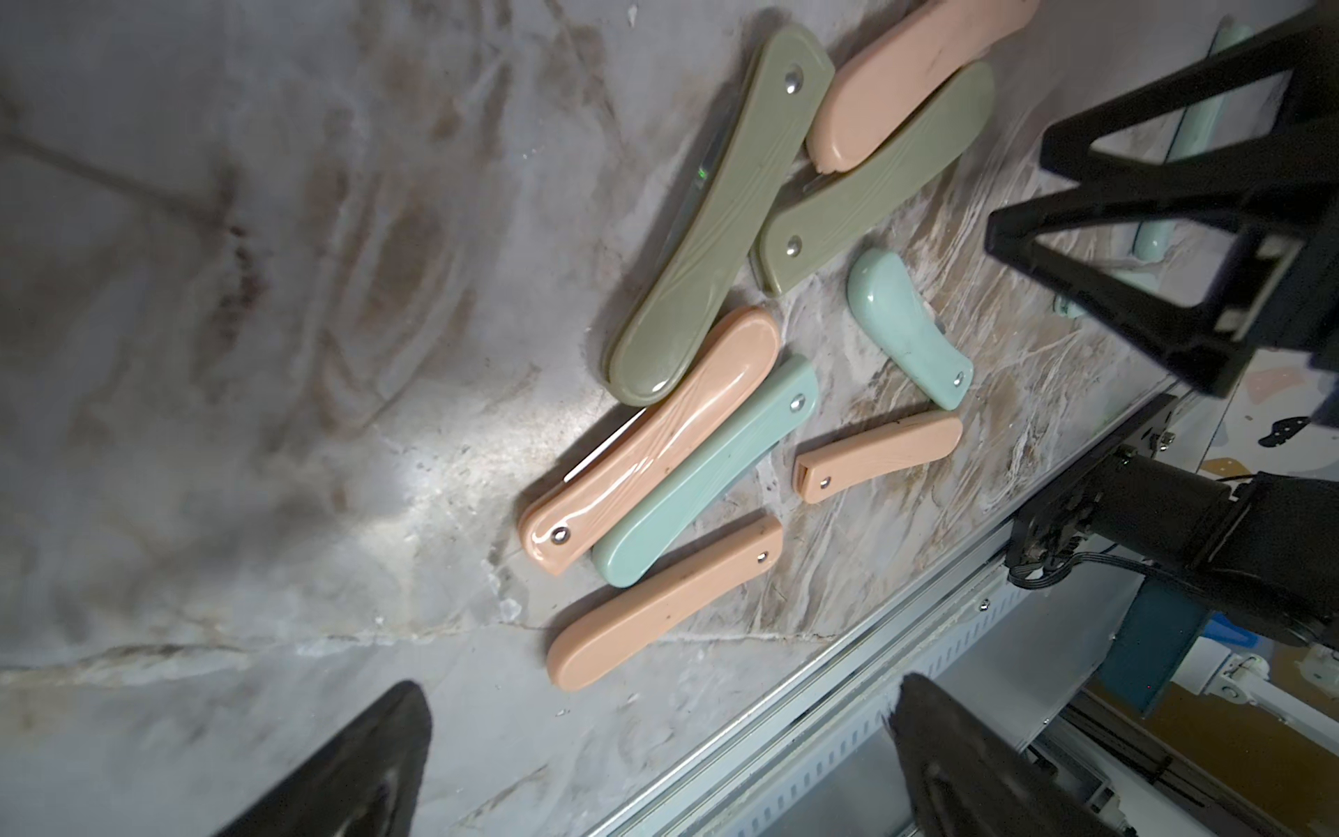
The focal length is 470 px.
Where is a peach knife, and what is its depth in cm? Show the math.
Pixel: (569, 518)
Endpoints: (531, 557), (774, 320)
Apparent span = √((774 − 531)² + (557 − 320)²) = 339 px
Physical span ≈ 9.7 cm
Distance = focal length × physical span / apparent span = 470 × 9.7 / 339 = 13.4 cm
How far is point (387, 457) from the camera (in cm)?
11.4
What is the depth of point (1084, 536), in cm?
37.2
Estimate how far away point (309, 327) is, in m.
0.097
